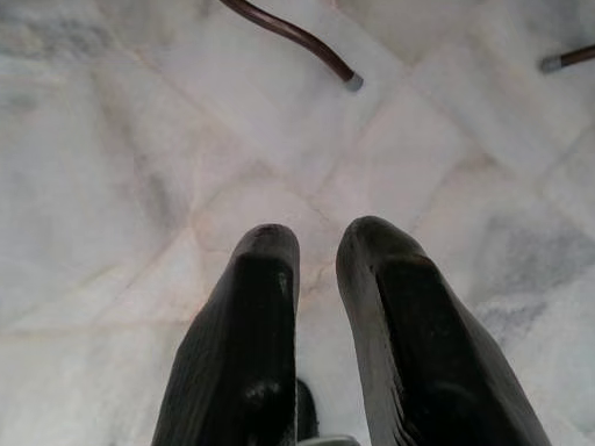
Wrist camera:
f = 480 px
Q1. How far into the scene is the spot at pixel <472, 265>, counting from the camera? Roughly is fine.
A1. 28 inches

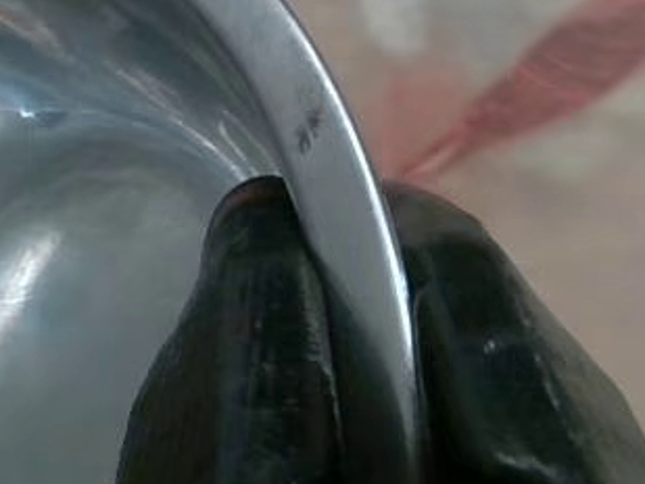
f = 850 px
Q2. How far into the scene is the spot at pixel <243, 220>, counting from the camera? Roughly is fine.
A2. 3 inches

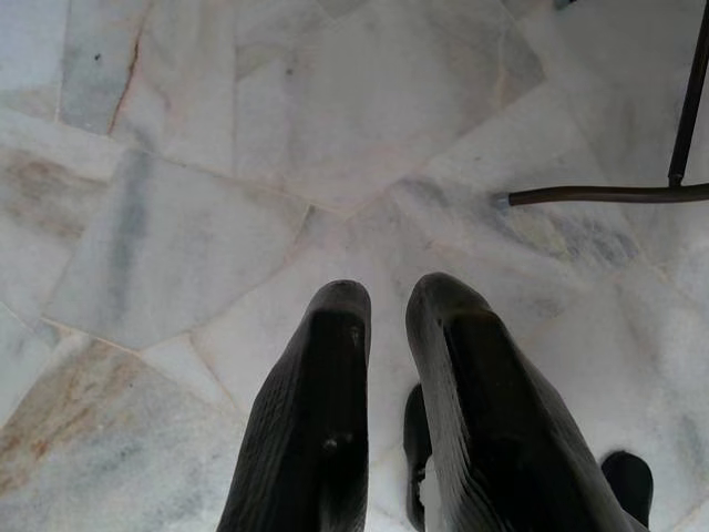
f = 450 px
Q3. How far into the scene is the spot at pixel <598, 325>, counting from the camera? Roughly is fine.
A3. 27 inches

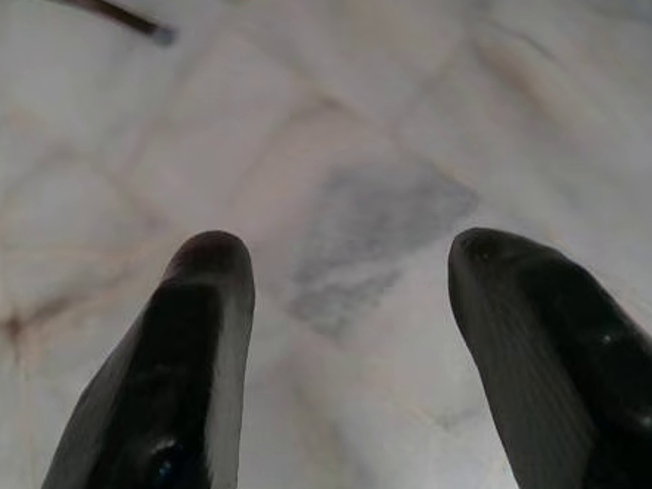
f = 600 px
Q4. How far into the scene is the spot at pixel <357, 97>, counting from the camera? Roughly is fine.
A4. 31 inches

